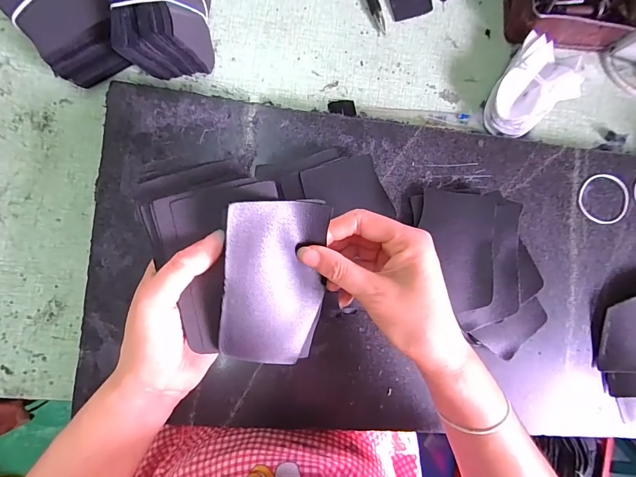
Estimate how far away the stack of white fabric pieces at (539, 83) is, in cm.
37.6
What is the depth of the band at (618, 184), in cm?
37.6
